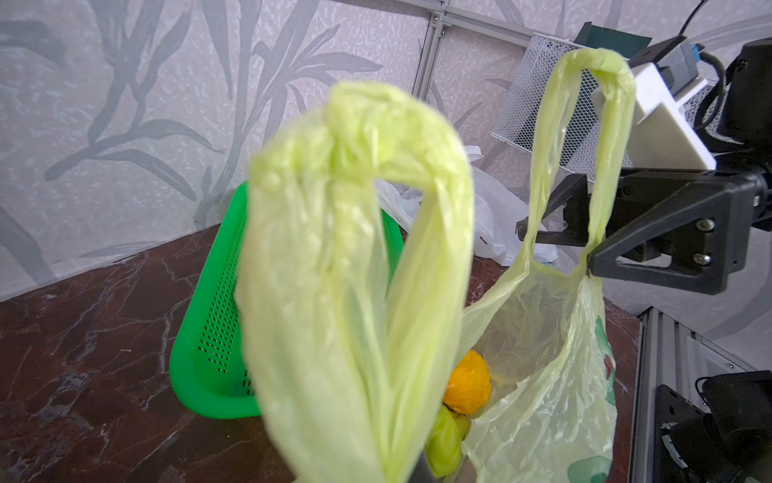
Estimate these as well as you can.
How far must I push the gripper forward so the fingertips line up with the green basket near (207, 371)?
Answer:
13.4 centimeters
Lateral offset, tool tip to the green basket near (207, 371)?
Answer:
left by 18.6 centimeters
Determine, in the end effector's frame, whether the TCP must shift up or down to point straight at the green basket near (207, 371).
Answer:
down
